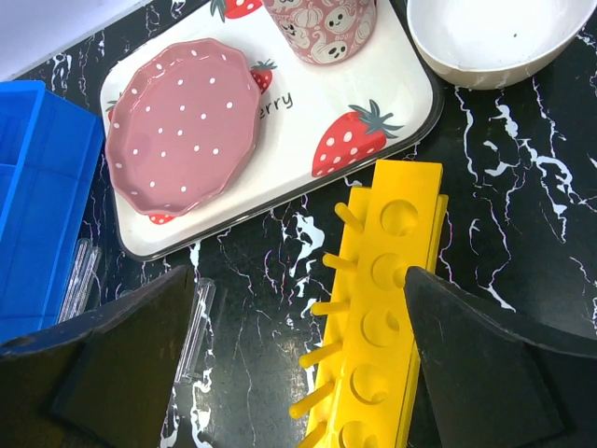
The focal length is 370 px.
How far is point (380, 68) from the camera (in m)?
0.327
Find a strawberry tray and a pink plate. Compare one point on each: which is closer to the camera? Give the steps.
Strawberry tray: at (392, 103), depth ≈ 31.8 cm
Pink plate: at (182, 126), depth ≈ 39.4 cm
Depths: 31.8 < 39.4
Closer: strawberry tray
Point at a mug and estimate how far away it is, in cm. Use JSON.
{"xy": [321, 28], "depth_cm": 29.5}
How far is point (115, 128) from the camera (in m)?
0.417
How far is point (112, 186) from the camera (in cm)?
43.9
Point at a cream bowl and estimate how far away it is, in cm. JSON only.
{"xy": [485, 42], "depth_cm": 29.3}
